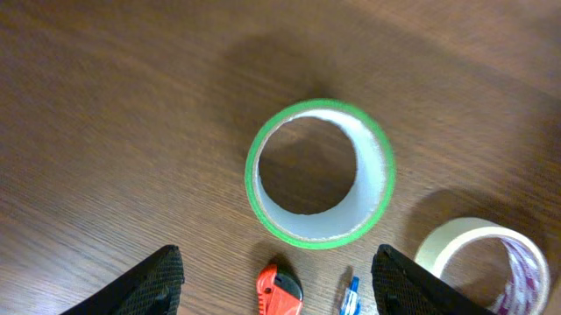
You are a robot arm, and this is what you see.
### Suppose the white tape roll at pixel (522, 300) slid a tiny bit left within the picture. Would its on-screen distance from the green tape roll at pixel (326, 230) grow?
No

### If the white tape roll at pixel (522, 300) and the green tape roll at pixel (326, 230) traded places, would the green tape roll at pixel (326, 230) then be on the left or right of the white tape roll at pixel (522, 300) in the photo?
Right

